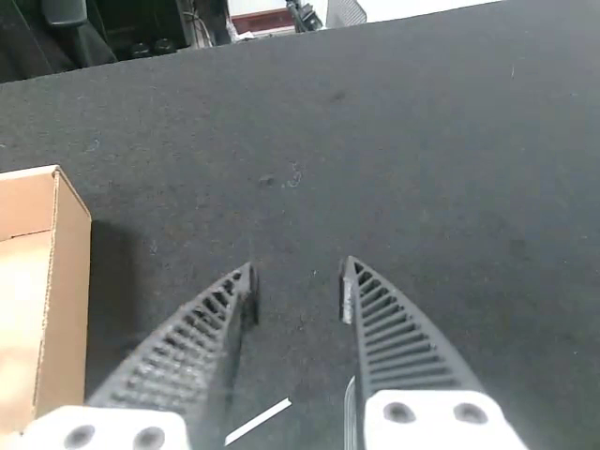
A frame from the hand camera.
1. Camera distance of the spot at pixel (573, 386), in cm? A rough figure will do. Just the number.
22
2. Say the depth of the spot at pixel (262, 118). Report lengths in cm. A rough figure will do. Just the number.
34
3. Camera distance of the spot at pixel (197, 370), in cm? A rough figure will do. Just the number.
9
